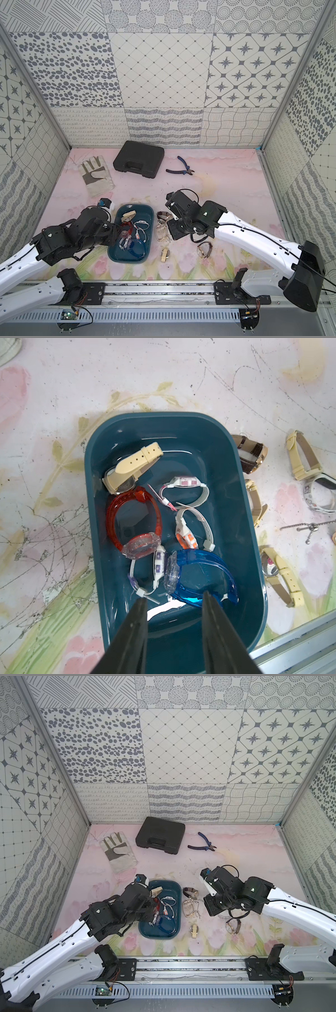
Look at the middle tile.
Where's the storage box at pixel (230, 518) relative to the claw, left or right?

right

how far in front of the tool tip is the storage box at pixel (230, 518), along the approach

140 mm

